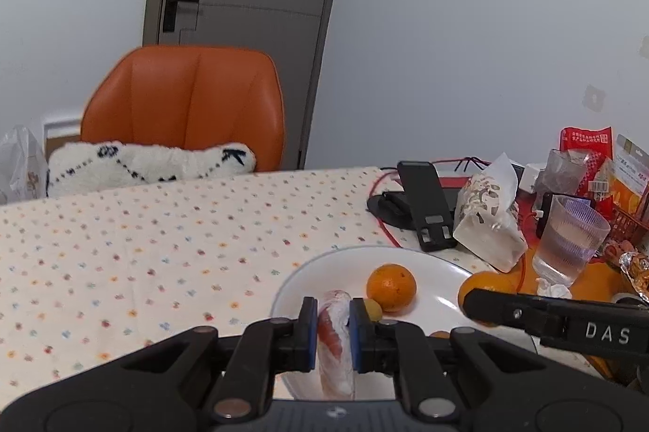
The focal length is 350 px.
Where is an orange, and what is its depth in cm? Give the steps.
Position in the image: (392, 285)
Endpoints: (374, 271), (410, 303)
Size in pixels = sqrt((410 - 374)^2 + (303 - 271)^2) = 48 px
True size ≈ 4.1 cm
Distance = focal length * true size / size in pixels = 350 * 4.1 / 48 = 29.9 cm
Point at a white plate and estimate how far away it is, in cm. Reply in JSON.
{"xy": [433, 310], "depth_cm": 29.6}
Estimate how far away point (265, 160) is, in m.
0.662
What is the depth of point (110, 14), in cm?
105.7
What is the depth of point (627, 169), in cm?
53.3
